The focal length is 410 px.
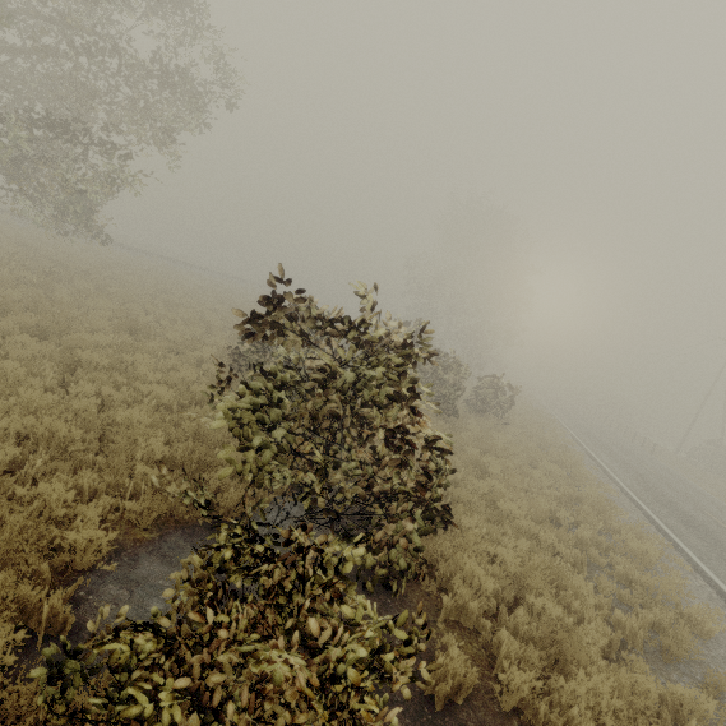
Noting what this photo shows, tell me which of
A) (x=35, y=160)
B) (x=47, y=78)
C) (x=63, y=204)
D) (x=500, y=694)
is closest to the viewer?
(x=500, y=694)

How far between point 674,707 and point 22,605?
24.3 ft

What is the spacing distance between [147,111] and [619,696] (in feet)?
63.9

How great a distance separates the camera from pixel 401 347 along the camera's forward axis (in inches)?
212

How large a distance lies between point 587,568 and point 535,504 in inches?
80.0

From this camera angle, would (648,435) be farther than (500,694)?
Yes

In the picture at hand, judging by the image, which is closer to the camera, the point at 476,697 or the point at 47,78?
the point at 476,697

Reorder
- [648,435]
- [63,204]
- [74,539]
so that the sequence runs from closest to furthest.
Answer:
1. [74,539]
2. [63,204]
3. [648,435]

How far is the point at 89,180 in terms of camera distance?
527 inches

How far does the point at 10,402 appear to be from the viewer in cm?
618

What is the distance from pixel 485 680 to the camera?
5015 mm

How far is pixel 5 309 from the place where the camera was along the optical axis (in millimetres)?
10420

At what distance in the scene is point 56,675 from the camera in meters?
2.34

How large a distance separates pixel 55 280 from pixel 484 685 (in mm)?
18400

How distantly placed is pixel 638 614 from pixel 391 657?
732 centimetres

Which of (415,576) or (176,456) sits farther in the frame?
(176,456)

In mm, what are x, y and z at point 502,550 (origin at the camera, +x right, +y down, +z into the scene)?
(2403, 3209, 7079)

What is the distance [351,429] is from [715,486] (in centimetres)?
3203

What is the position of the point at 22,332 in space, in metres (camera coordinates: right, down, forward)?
(-7.78, -0.73, 9.60)

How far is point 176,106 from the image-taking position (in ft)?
52.2

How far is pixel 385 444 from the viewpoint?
182 inches
